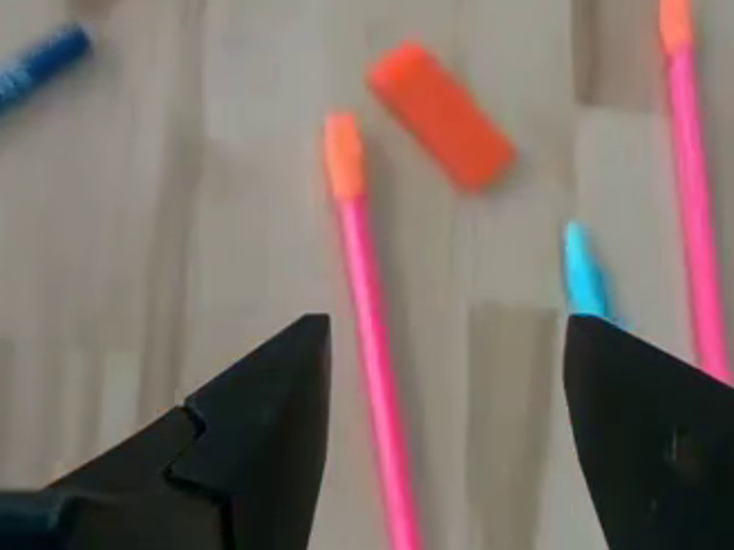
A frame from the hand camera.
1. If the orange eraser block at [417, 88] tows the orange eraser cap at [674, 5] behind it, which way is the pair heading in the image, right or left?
Left
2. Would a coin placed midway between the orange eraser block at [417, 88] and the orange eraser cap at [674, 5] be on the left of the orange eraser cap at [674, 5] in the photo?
Yes
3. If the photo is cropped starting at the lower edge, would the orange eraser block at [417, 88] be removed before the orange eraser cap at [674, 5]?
Yes
